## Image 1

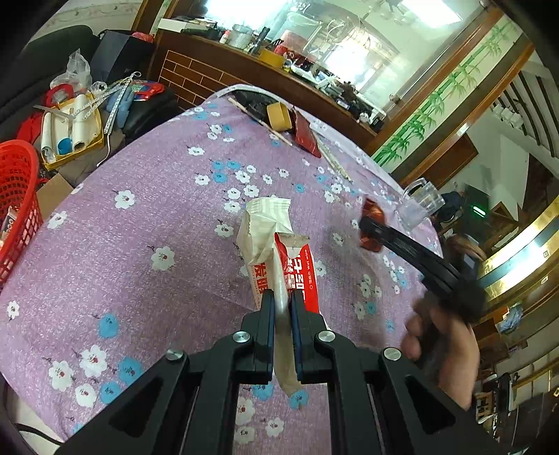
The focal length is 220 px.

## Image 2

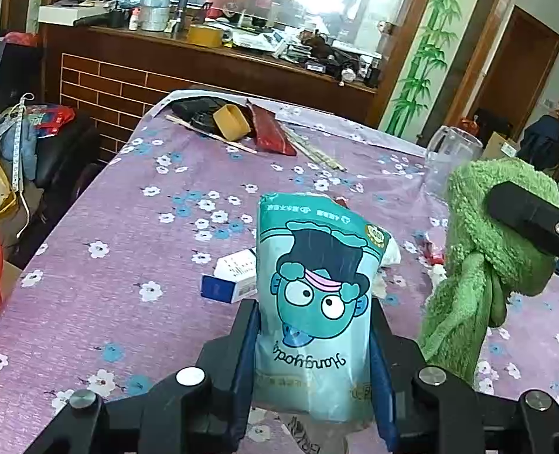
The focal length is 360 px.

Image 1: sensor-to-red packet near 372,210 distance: 0.259 meters
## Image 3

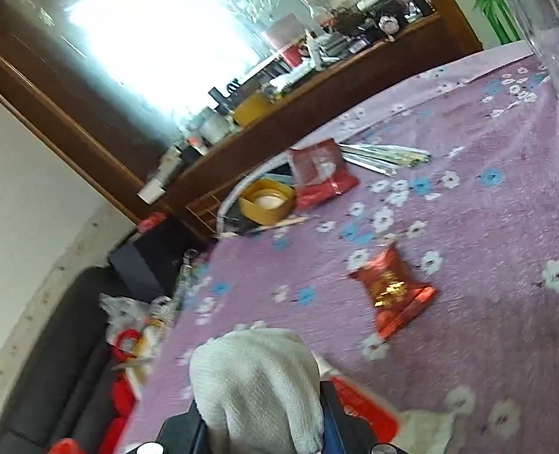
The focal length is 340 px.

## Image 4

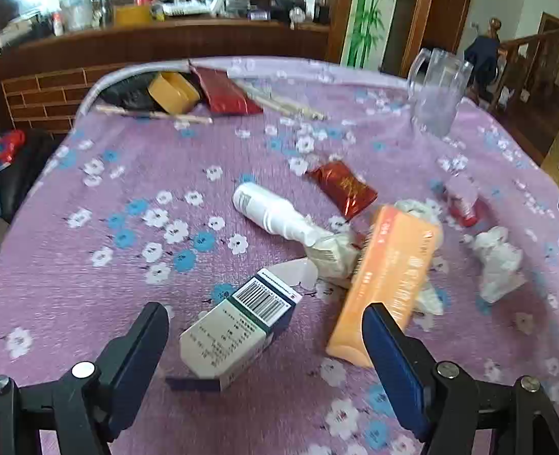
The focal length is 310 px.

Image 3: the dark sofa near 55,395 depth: 0.957 meters
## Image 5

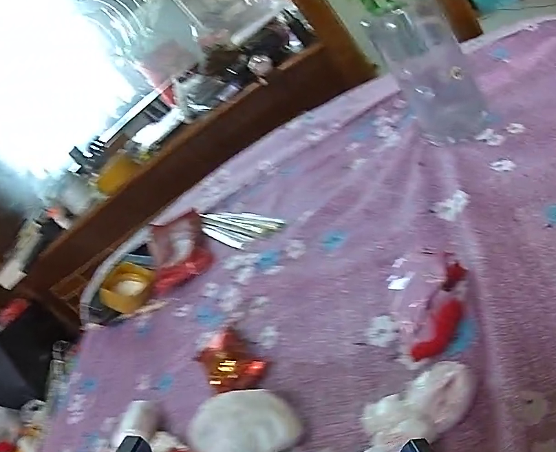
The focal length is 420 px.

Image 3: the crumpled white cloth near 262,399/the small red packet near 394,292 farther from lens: the small red packet
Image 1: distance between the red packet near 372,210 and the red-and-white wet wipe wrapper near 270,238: 0.180 meters
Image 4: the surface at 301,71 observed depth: 0.608 meters
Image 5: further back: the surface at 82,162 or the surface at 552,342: the surface at 82,162
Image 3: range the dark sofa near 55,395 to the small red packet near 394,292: 1.323 meters
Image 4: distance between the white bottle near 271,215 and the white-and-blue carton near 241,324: 0.095 meters
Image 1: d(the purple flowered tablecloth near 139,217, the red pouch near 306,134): 0.412 meters
